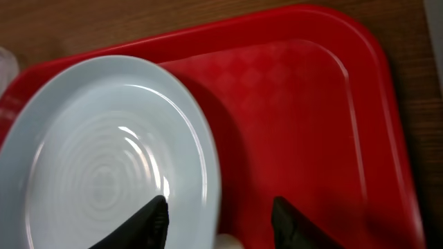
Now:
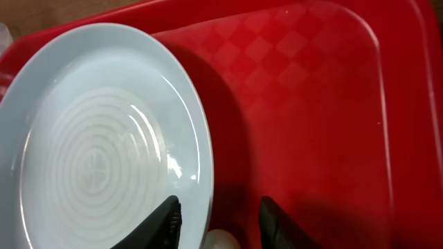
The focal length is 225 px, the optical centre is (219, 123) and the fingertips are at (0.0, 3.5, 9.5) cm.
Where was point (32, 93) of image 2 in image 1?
[42, 117]
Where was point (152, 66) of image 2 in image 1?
[160, 92]
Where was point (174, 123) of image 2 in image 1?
[181, 142]
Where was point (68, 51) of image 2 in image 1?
[80, 79]
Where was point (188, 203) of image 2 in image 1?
[193, 209]
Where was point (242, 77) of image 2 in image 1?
[239, 101]
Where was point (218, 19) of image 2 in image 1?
[216, 52]
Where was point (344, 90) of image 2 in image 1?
[322, 110]
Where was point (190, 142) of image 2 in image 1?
[195, 157]
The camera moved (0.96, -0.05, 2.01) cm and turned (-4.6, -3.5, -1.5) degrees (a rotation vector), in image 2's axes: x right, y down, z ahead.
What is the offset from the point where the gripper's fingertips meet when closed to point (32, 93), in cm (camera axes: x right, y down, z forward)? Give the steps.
Same point in image 1: (42, 117)
Lens distortion: small
Without the rotation = (42, 117) rotated by (4.6, 3.5, 1.5) degrees = (63, 95)
Shift in x = 63 - 32 = 31 px
Pixels from centre = 63 - 219 = -156 px
Depth = (focal length · move right - pixels from centre · move ahead) / shift = (225 · 0.96 - (-156) · 2.01) / 31 = (216 - (-313.56)) / 31 = 529.56 / 31 = 17.1 cm
Right of the camera ≈ -14.4 cm
Down from the camera ≈ -2.4 cm
From the fingertips = (right, down, depth) - fingertips = (-14.4, -2.4, 17.1) - (0.0, 3.5, 9.5) = (-14.4, -5.9, 7.6) cm
Between the fingers? no
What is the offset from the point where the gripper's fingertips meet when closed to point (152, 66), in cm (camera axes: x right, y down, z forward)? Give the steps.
Same point in image 1: (160, 92)
Lens distortion: small
Without the rotation = (160, 92) rotated by (4.6, 3.5, 1.5) degrees = (175, 73)
Shift in x = 175 - 152 = 23 px
Pixels from centre = 175 - 219 = -44 px
Depth = (focal length · move right - pixels from centre · move ahead) / shift = (225 · 0.96 - (-44) · 2.01) / 23 = (216 - (-88.44)) / 23 = 304.44 / 23 = 13.2 cm
Right of the camera = (x - centre x) · depth / focal length = (152 - 219) · 13.2 / 225 = -3.9 cm
Down from the camera = (y - centre y) · depth / focal length = (66 - 123) · 13.2 / 225 = -3.3 cm
From the fingertips = (right, down, depth) - fingertips = (-3.9, -3.3, 13.2) - (0.0, 3.5, 9.5) = (-3.9, -6.8, 3.7) cm
Between the fingers? no
